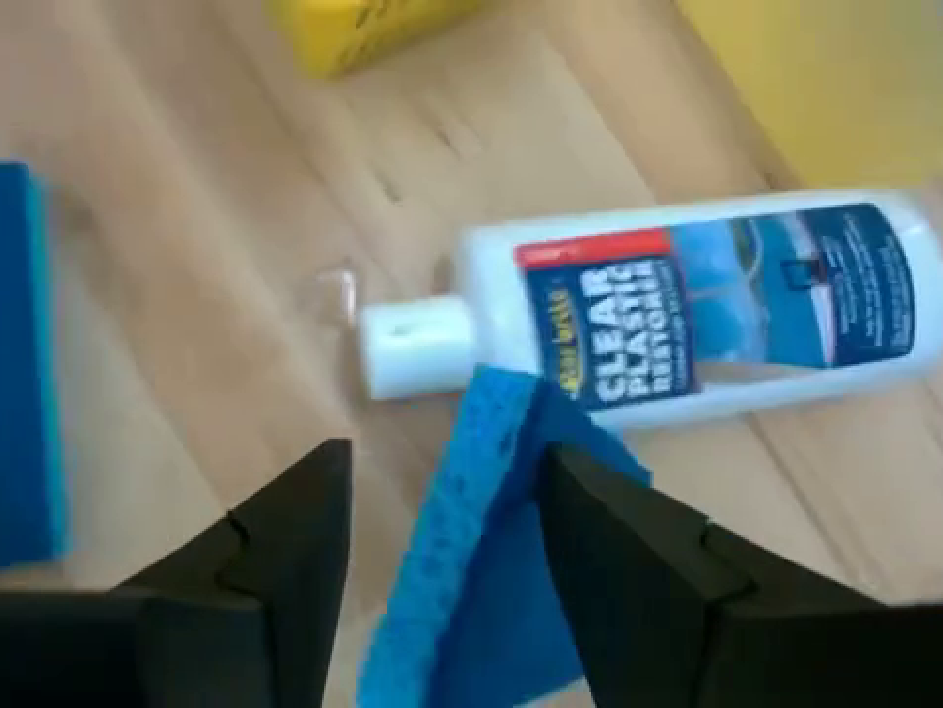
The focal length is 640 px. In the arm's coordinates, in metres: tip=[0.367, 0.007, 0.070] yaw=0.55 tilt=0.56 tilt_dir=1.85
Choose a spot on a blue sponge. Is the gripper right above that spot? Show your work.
Blue sponge: pixel (490, 516)
Where the gripper would land: (448, 466)
Error right in the picture ≈ 0.006 m
Error up in the picture ≈ -0.008 m
Picture right, in the arm's axes = (cos(yaw), sin(yaw)) = (cos(0.55), sin(0.55)) = (0.853, 0.523)
Picture up, in the arm's axes = (-sin(yaw), cos(yaw)) = (-0.523, 0.853)
Move = error right × picture right + error up × picture up = 0.006 × (0.853, 0.523) + (-0.008) × (-0.523, 0.853) = (0.009, -0.004) m
New position = tip + move = (0.367, 0.007) + (0.009, -0.004) = (0.376, 0.003) m
Distance to move = √(0.009² + (-0.004)²) = 0.010 m
Lined up (within 0.02 m)? 0.010 < 0.02, so yes
